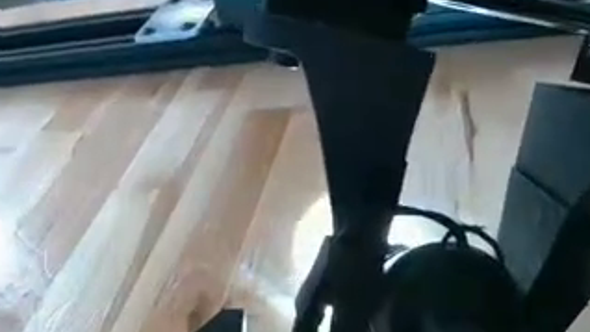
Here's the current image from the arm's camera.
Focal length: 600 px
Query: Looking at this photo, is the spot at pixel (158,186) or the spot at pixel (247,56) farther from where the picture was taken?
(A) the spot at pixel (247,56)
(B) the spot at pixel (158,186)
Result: A
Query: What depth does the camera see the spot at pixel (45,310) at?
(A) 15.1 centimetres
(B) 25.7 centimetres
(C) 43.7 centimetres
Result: B
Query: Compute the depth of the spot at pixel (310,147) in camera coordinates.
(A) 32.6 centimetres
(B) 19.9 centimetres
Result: A
